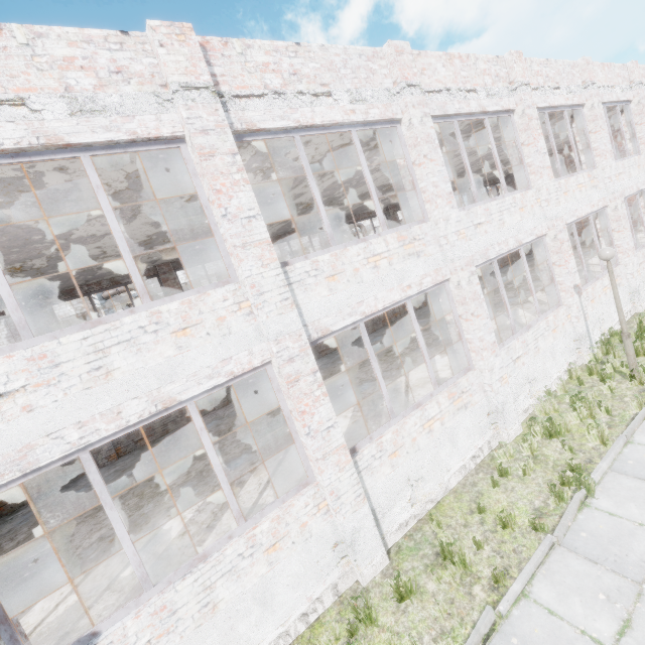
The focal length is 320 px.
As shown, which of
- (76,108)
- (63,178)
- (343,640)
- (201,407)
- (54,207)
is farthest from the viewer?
(201,407)

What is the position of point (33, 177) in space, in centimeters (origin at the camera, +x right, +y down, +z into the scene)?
(-436, -218, 487)

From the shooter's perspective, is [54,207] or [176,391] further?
[54,207]

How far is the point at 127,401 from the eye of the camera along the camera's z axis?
13.4 feet

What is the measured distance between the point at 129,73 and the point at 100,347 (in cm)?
367

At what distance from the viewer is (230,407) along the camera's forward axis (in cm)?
1395

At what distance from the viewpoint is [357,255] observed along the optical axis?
19.5 ft

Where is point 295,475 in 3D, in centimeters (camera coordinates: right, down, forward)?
(-59, 335, 708)

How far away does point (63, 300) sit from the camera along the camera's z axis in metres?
12.1

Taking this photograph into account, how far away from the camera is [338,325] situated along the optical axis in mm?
5660

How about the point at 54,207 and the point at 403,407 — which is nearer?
the point at 54,207

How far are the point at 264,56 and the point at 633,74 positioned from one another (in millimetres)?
16294

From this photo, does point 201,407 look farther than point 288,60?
Yes

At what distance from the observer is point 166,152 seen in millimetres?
5477

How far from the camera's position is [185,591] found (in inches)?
168

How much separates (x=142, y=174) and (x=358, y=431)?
23.4ft

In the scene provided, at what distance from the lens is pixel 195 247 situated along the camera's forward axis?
41.8 feet

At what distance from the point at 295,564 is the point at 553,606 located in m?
3.53

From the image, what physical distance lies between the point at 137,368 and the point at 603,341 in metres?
12.7

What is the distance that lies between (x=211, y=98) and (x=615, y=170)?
542 inches

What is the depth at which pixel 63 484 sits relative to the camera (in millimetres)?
11719

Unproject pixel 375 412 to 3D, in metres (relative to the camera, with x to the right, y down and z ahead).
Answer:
(1.42, 2.42, 8.66)

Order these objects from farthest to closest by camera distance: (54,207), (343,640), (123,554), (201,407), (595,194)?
(201,407) → (595,194) → (123,554) → (54,207) → (343,640)
